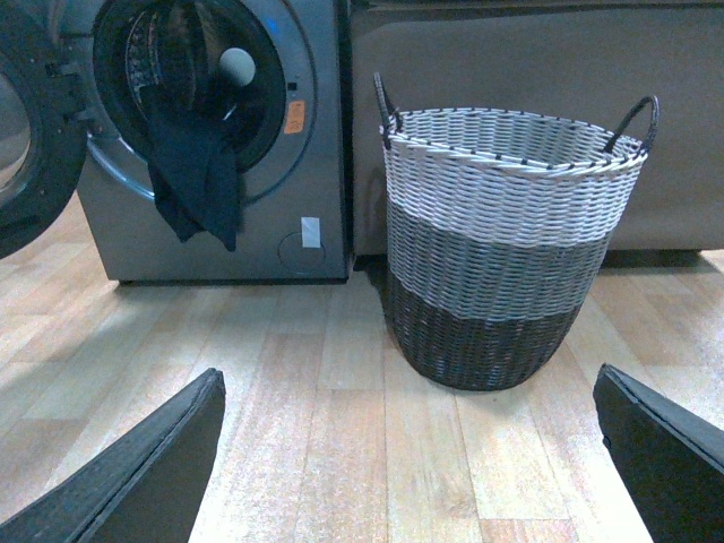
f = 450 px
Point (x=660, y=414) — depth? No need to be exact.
3 inches
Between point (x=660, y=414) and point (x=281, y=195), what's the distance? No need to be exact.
34 inches
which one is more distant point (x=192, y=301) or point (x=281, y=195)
point (x=192, y=301)
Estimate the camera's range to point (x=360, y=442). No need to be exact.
28 inches
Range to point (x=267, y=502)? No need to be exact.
24 inches
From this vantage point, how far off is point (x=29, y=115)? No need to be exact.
31 inches
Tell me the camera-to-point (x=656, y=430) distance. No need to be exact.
3 inches
